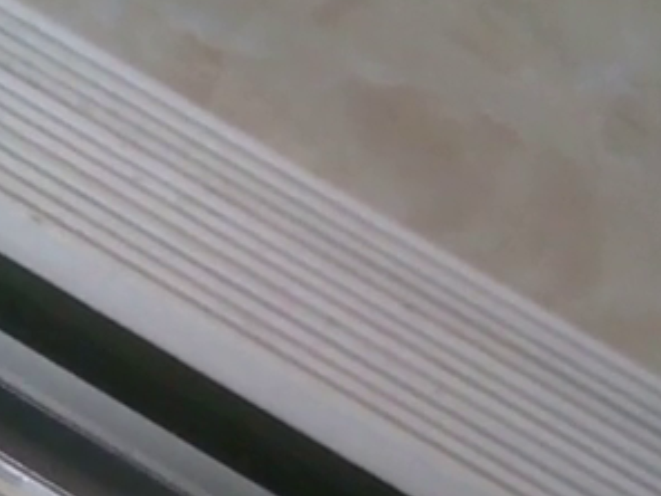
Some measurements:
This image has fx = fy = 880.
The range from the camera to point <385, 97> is seventeen centimetres.
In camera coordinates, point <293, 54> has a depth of eighteen centimetres.
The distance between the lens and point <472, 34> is eighteen centimetres.
